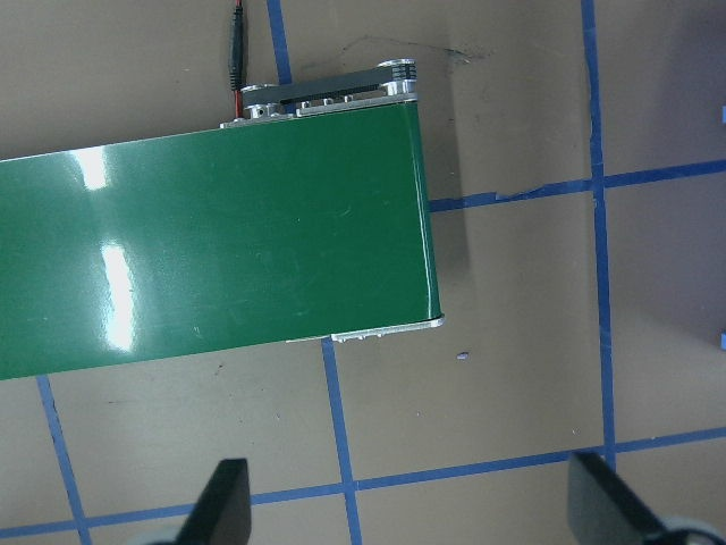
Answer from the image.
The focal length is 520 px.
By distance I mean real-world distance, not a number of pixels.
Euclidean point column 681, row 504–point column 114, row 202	553 mm
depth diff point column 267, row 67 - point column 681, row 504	-83 mm
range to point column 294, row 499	476 mm
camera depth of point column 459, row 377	458 mm
